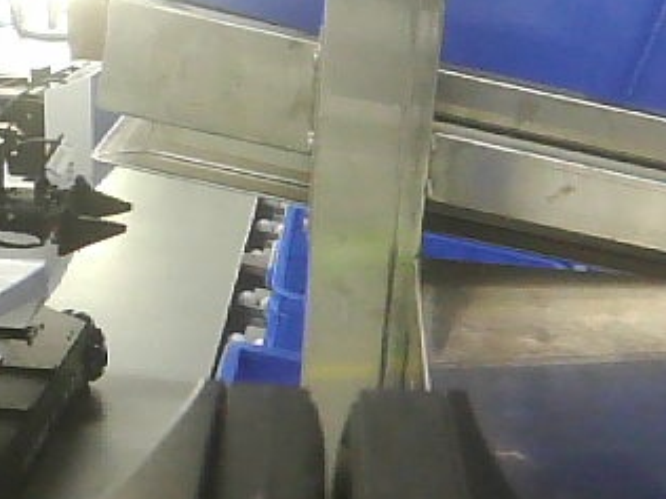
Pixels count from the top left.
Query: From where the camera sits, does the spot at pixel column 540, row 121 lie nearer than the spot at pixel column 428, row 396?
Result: No.
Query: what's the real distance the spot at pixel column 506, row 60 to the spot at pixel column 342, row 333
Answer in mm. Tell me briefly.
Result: Straight line: 213 mm.
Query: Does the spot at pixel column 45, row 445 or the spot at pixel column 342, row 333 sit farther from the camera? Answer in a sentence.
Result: The spot at pixel column 45, row 445, it's more distant.
